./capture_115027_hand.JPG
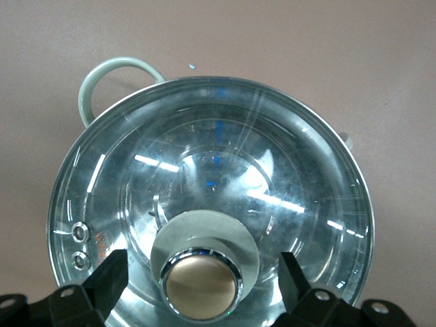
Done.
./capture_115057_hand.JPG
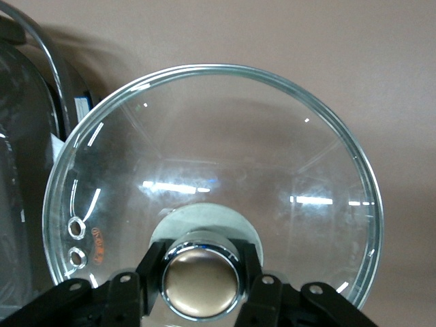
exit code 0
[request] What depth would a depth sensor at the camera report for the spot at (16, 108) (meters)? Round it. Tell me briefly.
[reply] The spot at (16, 108) sits about 0.24 metres away.
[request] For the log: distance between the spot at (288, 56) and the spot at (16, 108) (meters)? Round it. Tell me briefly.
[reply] approx 0.35 metres
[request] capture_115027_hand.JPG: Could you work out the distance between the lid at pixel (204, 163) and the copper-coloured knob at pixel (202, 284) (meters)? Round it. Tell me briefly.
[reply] Best guess: 0.09 metres.
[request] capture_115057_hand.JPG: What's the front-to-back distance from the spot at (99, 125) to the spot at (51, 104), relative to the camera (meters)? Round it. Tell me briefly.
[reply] The spot at (51, 104) is farther by 0.09 metres.
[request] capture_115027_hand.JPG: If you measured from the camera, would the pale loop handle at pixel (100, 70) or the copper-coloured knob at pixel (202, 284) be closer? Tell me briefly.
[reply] The closer one is the copper-coloured knob.
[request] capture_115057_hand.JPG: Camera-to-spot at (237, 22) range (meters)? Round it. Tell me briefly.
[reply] Around 0.38 metres.
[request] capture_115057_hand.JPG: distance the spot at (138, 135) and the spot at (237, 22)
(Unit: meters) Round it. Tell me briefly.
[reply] ~0.28 metres
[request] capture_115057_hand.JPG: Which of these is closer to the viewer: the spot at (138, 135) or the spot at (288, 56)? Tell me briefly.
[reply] That's the spot at (138, 135).
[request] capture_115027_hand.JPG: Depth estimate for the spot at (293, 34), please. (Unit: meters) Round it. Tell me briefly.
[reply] Approximately 0.30 metres.
